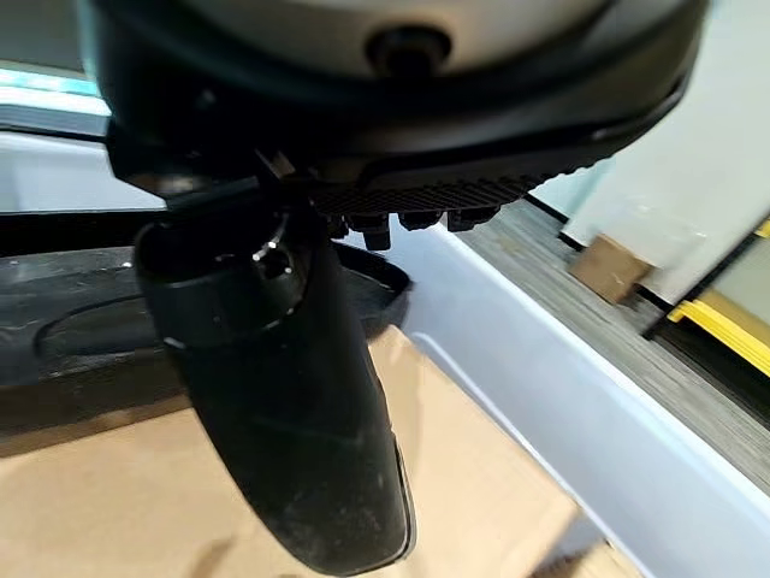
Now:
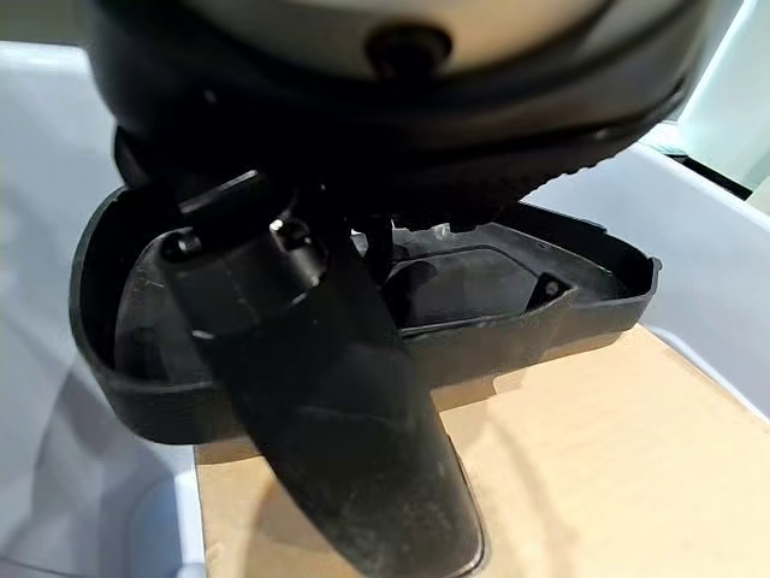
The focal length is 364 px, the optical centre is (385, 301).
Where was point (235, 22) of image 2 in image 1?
on the gripper
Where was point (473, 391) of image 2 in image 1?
hidden
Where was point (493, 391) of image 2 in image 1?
hidden
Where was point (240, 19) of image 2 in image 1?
on the gripper
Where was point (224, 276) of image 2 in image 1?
on the gripper
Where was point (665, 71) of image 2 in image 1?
on the gripper
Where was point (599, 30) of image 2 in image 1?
on the gripper
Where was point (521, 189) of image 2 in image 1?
on the gripper
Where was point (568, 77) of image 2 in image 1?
on the gripper
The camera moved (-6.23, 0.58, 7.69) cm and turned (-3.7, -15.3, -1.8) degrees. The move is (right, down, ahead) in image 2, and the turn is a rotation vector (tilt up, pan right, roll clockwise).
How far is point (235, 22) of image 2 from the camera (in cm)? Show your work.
Same point in image 1: it moves with the camera, so can't triangulate
Estimated depth ≈ 4.6 cm
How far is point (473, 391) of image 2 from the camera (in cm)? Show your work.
Same point in image 1: hidden, so can't triangulate
Estimated depth ≈ 13.8 cm
